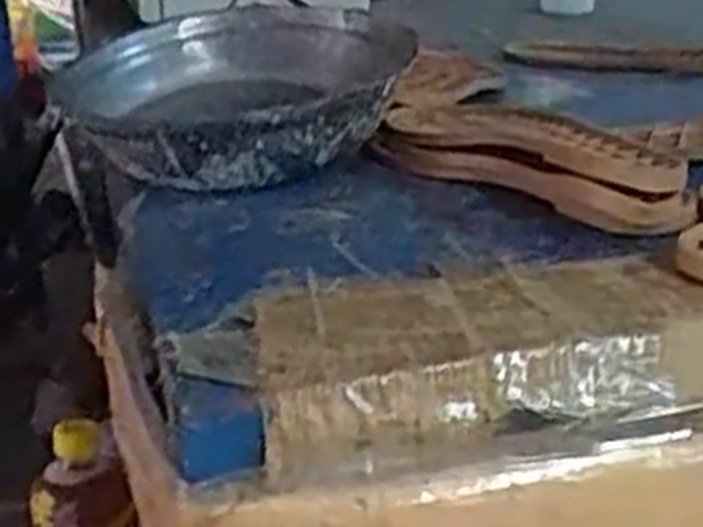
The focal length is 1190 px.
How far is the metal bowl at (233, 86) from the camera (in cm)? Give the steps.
Edge pixels: (49, 98), (418, 44)
Actual size ≈ 23.7 cm
Apparent size = √((418 - 49)² + (98 - 44)²) = 373 px
Depth = focal length · actual size / apparent size = 1190 · 23.7 / 373 = 75.6 cm
